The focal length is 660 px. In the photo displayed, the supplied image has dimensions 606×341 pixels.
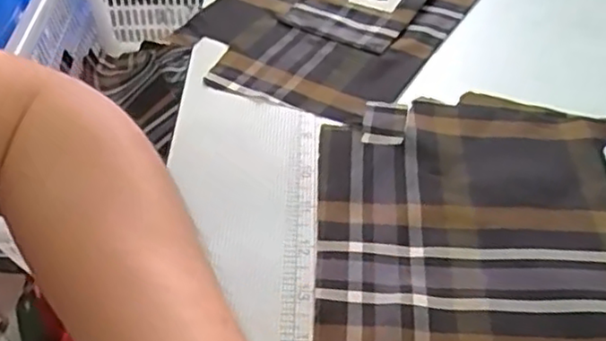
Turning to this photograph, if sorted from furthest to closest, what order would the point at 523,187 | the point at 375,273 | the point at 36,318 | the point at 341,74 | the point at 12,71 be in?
the point at 36,318
the point at 341,74
the point at 523,187
the point at 375,273
the point at 12,71

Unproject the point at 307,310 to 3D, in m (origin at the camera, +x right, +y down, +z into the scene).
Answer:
(0.002, 0.062, 0.288)

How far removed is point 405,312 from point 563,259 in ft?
0.251

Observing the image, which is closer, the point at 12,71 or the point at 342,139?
the point at 12,71

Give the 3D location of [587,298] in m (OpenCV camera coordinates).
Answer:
(0.121, 0.054, 0.284)

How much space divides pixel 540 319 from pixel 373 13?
249 millimetres

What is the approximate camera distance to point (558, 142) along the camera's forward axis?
0.362 metres

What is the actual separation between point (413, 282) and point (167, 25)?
645 millimetres

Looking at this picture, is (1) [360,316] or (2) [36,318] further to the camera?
(2) [36,318]

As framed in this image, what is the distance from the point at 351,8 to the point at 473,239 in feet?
0.699

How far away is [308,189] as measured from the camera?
0.341m

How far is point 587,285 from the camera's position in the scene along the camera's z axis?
0.946 feet

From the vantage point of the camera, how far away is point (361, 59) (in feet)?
1.374

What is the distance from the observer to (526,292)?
0.948 ft

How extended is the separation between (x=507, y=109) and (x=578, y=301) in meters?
0.133

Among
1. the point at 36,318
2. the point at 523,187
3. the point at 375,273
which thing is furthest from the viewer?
the point at 36,318

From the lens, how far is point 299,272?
0.304m

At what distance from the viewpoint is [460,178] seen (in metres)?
0.343

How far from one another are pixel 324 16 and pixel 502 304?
244mm

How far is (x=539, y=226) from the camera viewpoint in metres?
0.316

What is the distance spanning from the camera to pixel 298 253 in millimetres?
312

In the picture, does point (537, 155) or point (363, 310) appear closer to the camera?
point (363, 310)

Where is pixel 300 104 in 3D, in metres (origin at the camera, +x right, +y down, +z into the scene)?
(-0.002, -0.039, 0.390)
